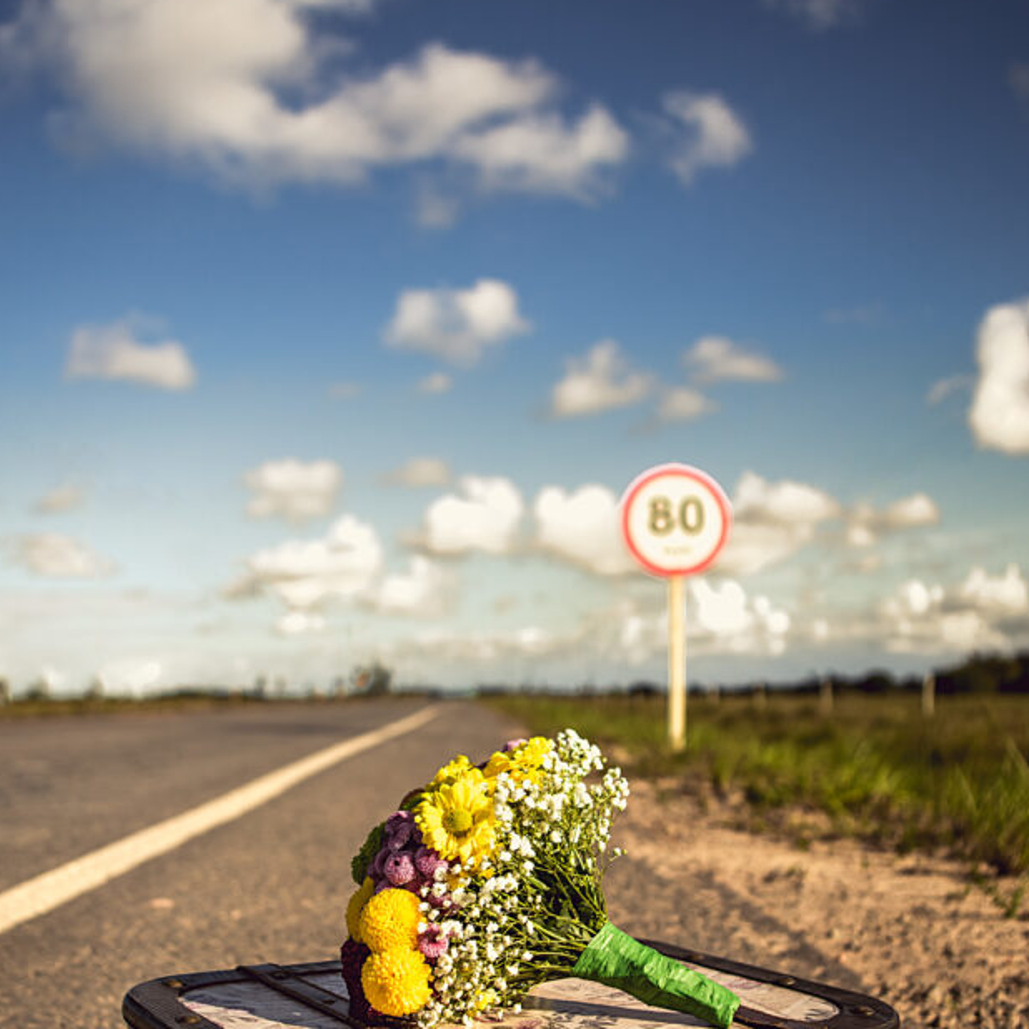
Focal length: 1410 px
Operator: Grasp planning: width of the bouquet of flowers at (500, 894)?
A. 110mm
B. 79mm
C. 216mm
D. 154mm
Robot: D
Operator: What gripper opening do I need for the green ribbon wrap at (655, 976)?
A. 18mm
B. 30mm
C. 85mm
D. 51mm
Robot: B
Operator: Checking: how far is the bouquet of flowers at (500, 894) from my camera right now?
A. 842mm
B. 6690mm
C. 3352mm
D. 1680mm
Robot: A
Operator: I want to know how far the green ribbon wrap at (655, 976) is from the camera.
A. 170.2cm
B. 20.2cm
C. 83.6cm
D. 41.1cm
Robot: C
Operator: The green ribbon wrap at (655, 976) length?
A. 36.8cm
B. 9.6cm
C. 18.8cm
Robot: B
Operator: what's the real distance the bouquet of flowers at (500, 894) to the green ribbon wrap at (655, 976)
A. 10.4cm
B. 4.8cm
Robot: A
